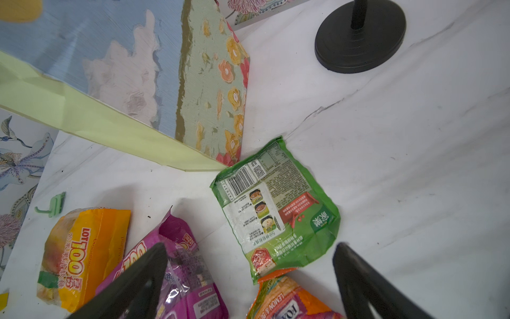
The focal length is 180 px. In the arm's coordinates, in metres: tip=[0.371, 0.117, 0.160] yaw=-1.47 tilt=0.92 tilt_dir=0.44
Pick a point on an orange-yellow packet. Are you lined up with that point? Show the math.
Orange-yellow packet: pixel (84, 246)
Spot straight below the gripper: (291, 239)
Gap right in the picture ≈ -0.305 m
Gap up in the picture ≈ -0.012 m
Picture right, in the arm's axes = (cos(yaw), sin(yaw)) = (cos(-1.47), sin(-1.47)) = (0.101, -0.995)
Picture up, in the arm's axes = (-sin(yaw), cos(yaw)) = (0.995, 0.101)
Move = gap right · picture right + gap up · picture up = -0.305 · (0.101, -0.995) + (-0.012) · (0.995, 0.101) = (-0.043, 0.302) m
Target = tip + move = (0.371, 0.117) + (-0.043, 0.302) = (0.328, 0.419) m
Length of the move = √((-0.043)² + 0.302²) = 0.305 m
Lined up (within 0.02 m)? 0.305 ≥ 0.02, so no
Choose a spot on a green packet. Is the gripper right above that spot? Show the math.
Green packet: pixel (282, 215)
Spot straight below the gripper: (291, 239)
Gap right in the picture ≈ -0.008 m
Gap up in the picture ≈ 0.025 m
Picture right, in the arm's axes = (cos(yaw), sin(yaw)) = (cos(-1.47), sin(-1.47)) = (0.101, -0.995)
Picture up, in the arm's axes = (-sin(yaw), cos(yaw)) = (0.995, 0.101)
Move = gap right · picture right + gap up · picture up = -0.008 · (0.101, -0.995) + 0.025 · (0.995, 0.101) = (0.024, 0.010) m
Target = tip + move = (0.371, 0.117) + (0.024, 0.010) = (0.395, 0.127) m
Length of the move = √(0.024² + 0.010²) = 0.026 m
Lined up (within 0.02 m)? 0.026 ≥ 0.02, so no
